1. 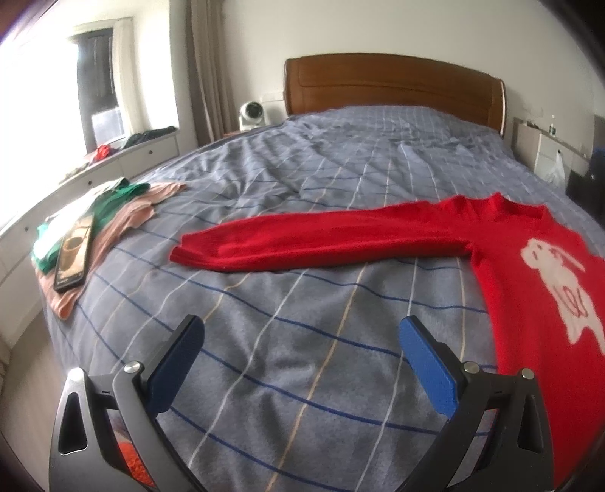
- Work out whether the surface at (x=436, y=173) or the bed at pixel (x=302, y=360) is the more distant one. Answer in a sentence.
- As for the surface at (x=436, y=173) and the bed at pixel (x=302, y=360), the farther away is the surface at (x=436, y=173).
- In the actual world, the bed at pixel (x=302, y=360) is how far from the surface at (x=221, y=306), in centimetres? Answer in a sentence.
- A straight line from the bed at pixel (x=302, y=360) to the surface at (x=221, y=306) would be 8.3 centimetres long.
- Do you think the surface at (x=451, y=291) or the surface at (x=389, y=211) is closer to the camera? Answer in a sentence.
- Of the two, the surface at (x=451, y=291) and the surface at (x=389, y=211), the one nearest the camera is the surface at (x=451, y=291).
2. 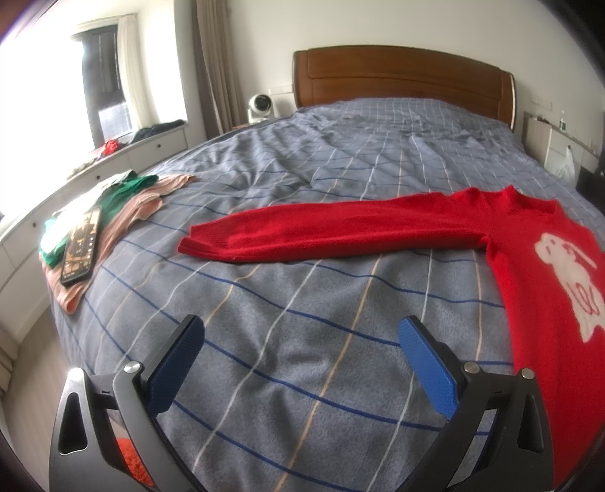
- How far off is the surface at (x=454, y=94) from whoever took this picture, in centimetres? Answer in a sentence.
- The range from the camera to the surface at (x=454, y=94) is 110.9 centimetres.
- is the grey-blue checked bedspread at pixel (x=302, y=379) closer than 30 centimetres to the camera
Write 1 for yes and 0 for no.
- 1
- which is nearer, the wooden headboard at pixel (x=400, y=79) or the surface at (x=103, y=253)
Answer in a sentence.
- Of the surface at (x=103, y=253) and the wooden headboard at pixel (x=400, y=79), the one nearer the lens is the surface at (x=103, y=253).
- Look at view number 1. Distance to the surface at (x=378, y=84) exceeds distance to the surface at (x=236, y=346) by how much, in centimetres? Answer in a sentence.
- The extra depth of the surface at (x=378, y=84) over the surface at (x=236, y=346) is 118.4 centimetres.
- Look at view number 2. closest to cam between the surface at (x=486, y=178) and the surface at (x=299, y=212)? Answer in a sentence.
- Between the surface at (x=486, y=178) and the surface at (x=299, y=212), the lens is nearest to the surface at (x=299, y=212).
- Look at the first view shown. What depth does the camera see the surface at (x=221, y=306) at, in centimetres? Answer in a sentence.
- Seen from the camera, the surface at (x=221, y=306) lies at a depth of 18.3 centimetres.
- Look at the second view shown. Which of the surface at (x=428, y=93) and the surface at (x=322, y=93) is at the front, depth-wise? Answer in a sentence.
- Weighing the surface at (x=428, y=93) against the surface at (x=322, y=93) for camera distance, the nearer is the surface at (x=428, y=93).
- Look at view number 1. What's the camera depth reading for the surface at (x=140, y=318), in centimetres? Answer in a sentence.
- Seen from the camera, the surface at (x=140, y=318) lies at a depth of 17.0 centimetres.
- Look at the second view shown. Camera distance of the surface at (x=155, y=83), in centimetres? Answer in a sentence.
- The surface at (x=155, y=83) is at a depth of 158.0 centimetres.
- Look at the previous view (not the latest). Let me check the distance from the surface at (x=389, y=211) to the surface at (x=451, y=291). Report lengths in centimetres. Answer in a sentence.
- The surface at (x=451, y=291) lies at a distance from the surface at (x=389, y=211) of about 14.6 centimetres.
